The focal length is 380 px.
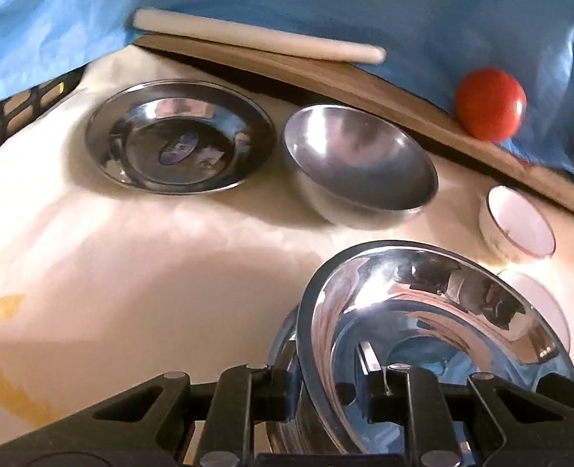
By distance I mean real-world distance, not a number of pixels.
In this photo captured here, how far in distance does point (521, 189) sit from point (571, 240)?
0.09 m

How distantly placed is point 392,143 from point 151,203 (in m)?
0.20

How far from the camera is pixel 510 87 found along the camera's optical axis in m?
0.28

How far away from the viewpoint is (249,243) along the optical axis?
0.850ft

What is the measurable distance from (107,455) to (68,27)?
0.32m

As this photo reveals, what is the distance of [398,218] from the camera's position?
258 mm

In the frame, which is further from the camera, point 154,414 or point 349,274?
point 349,274

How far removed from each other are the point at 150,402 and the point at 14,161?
23.6 centimetres

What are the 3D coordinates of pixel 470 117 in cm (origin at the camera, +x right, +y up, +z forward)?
(16.4, 11.0, 30.7)

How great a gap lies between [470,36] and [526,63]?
0.06 meters

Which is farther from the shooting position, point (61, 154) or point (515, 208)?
point (515, 208)

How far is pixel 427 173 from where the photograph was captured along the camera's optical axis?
29.5 centimetres

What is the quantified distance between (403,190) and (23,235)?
0.930 feet

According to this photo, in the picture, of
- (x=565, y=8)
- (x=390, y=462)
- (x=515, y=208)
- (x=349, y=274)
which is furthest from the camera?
(x=515, y=208)

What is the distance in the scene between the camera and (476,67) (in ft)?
1.04

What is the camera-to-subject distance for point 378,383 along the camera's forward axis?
9.9 cm

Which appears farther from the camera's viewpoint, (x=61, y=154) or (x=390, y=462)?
(x=61, y=154)

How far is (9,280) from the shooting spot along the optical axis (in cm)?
18.5

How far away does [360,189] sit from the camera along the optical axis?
297mm

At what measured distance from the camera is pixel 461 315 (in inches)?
7.64

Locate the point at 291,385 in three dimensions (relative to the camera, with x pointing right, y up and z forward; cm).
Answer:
(0.1, -4.4, 10.3)

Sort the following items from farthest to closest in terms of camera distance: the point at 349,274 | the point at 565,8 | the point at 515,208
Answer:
the point at 515,208 > the point at 565,8 > the point at 349,274

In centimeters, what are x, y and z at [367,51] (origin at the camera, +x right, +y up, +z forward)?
(7.3, 17.6, 32.9)
